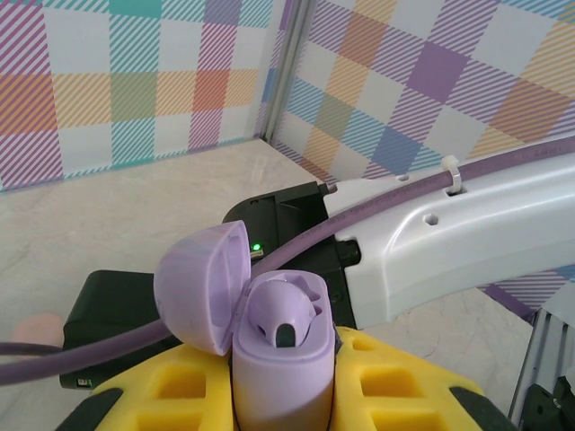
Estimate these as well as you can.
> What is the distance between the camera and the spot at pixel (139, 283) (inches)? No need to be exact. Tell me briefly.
It's 8 in away.
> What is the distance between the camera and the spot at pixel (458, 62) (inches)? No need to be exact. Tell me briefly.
It's 25 in away.
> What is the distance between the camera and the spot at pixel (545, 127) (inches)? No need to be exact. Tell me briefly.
It's 23 in away.
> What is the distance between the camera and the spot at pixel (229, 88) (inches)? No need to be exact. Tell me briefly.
It's 31 in away.
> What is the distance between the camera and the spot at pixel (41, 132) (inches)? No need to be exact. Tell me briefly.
It's 22 in away.
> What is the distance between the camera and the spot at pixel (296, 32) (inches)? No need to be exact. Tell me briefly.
It's 32 in away.
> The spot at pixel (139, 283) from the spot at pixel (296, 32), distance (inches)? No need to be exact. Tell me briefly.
I get 30 in.
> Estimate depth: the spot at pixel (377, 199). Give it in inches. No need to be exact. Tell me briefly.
Estimated at 6 in.
